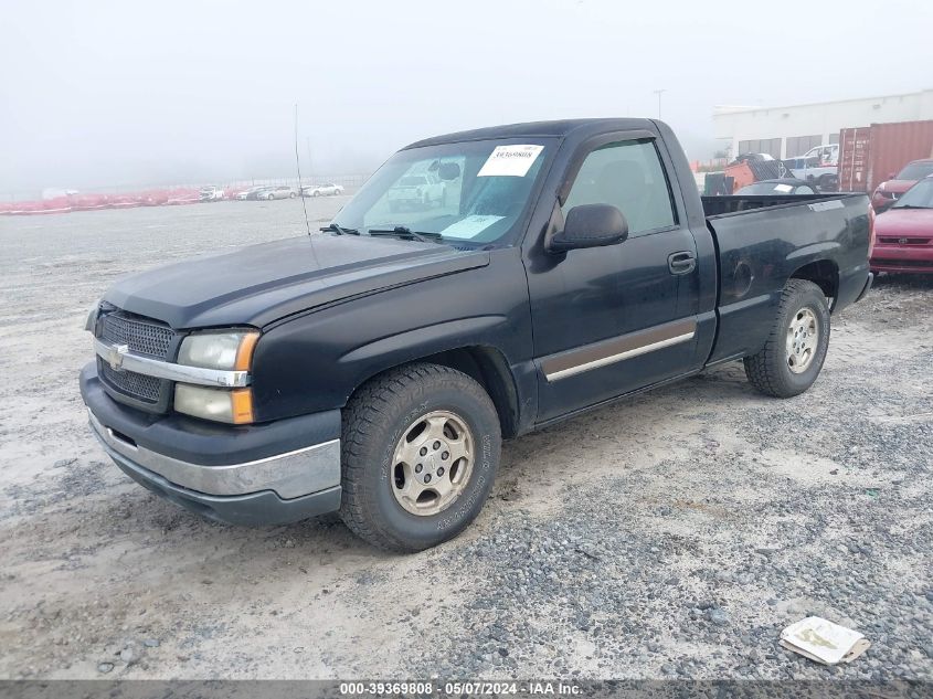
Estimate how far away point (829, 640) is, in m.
2.69
